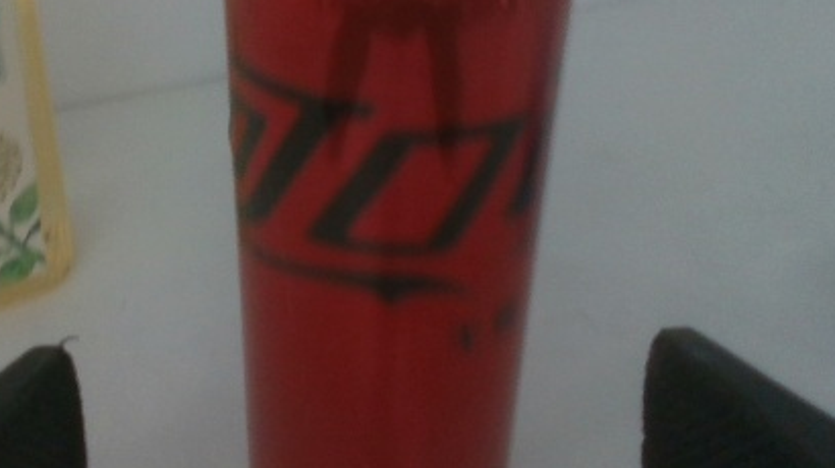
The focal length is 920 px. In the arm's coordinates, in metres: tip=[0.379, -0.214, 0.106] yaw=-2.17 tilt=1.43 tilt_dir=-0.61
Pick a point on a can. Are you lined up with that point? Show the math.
Can: pixel (402, 171)
Where the gripper would land if lowered vertically: below the image
Gap right in the image ~ 0.008 m
Gap up in the image ~ 0.042 m
Image right, in the arm's axes = (cos(yaw), sin(yaw)) = (cos(-2.17), sin(-2.17)) = (-0.564, -0.826)
Image up, in the arm's axes = (-sin(yaw), cos(yaw)) = (0.826, -0.564)
Move = gap right * image right + gap up * image up = 0.008 * (-0.564, -0.826) + 0.042 * (0.826, -0.564) = (0.030, -0.030) m
Target = tip + move = (0.379, -0.214) + (0.030, -0.030) = (0.409, -0.244) m
Length of the move = sqrt(0.030**2 + (-0.030)**2) = 0.042 m
Lined up (within 0.02 m)? 0.042 >= 0.02, so no
